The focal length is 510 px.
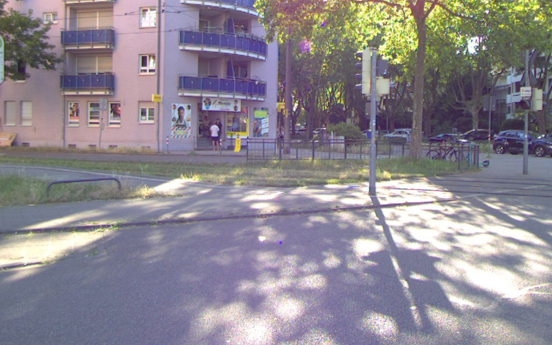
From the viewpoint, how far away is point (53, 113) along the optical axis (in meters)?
33.0

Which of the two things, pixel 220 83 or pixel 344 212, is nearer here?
pixel 344 212

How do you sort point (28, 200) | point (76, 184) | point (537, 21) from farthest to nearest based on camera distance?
point (537, 21) → point (76, 184) → point (28, 200)

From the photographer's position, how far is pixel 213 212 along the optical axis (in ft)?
30.2

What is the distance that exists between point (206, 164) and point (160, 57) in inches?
536

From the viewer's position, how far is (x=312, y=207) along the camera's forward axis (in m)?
10.1

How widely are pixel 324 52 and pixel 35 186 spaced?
32325mm

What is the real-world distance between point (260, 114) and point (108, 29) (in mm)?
11314

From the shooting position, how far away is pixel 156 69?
1201 inches

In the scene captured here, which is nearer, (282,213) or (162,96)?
(282,213)

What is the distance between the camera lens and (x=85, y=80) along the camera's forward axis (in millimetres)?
31486

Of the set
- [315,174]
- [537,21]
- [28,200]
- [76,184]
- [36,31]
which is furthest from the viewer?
[36,31]

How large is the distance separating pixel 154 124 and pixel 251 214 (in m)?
22.7

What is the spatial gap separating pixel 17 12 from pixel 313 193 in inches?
970

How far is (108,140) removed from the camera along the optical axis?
31981mm

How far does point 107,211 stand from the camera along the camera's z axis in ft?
30.7

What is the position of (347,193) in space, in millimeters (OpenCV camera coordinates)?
(1656, 457, 11730)

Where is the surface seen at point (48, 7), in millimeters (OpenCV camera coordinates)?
(-14638, -10200, 32619)

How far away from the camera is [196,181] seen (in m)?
14.1

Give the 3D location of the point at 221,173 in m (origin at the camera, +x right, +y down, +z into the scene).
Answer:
(-1.64, 0.00, 15.64)

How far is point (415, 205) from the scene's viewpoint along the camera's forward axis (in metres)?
10.4

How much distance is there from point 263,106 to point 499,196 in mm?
25390
